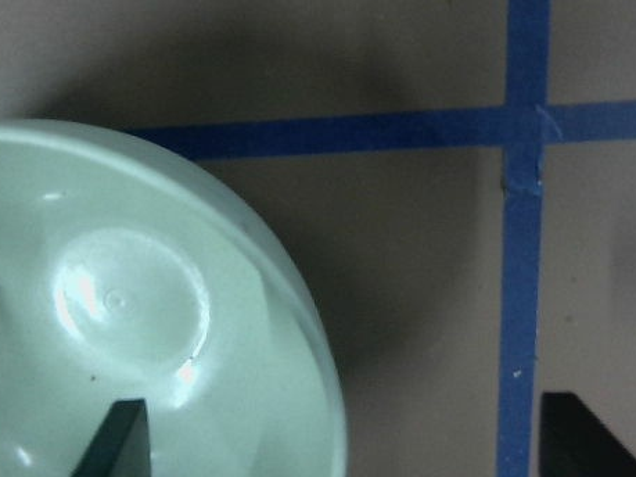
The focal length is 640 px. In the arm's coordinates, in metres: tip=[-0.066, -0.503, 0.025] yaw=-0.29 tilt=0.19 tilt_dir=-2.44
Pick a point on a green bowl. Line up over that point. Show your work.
Green bowl: pixel (47, 271)
Spot straight below the gripper: (339, 409)
Error right in the picture: about -0.085 m
Error up in the picture: about 0.025 m
Picture right, in the arm's axes = (cos(yaw), sin(yaw)) = (cos(-0.29), sin(-0.29)) = (0.958, -0.286)
Picture up, in the arm's axes = (-sin(yaw), cos(yaw)) = (0.286, 0.958)
Move = error right * picture right + error up * picture up = -0.085 * (0.958, -0.286) + 0.025 * (0.286, 0.958) = (-0.074, 0.048) m
New position = tip + move = (-0.066, -0.503) + (-0.074, 0.048) = (-0.140, -0.455) m
Length of the move = sqrt((-0.074)^2 + 0.048^2) = 0.088 m
Lined up already (within 0.02 m)? 0.088 >= 0.02, so no
